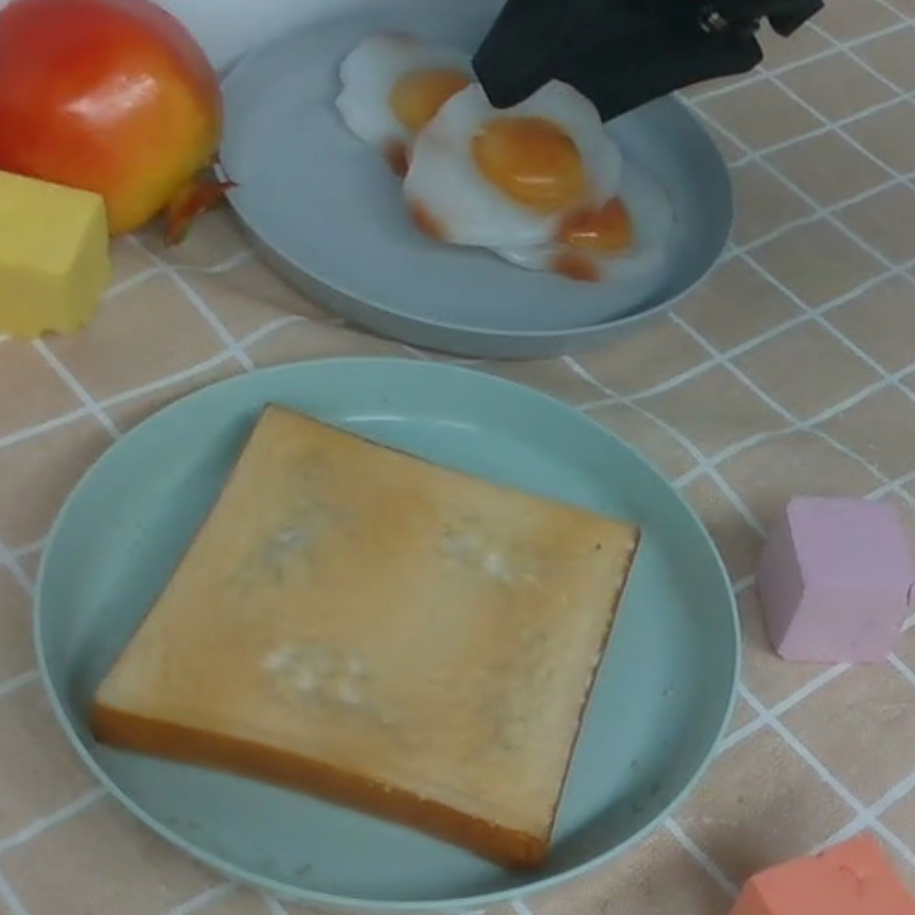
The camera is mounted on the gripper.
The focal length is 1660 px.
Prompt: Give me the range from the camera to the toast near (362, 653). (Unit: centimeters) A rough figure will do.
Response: Along the camera's viewing axis, the toast near (362, 653) is 44 centimeters out.

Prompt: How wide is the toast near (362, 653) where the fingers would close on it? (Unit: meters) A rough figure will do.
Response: Measured across, the toast near (362, 653) comes to 0.12 meters.

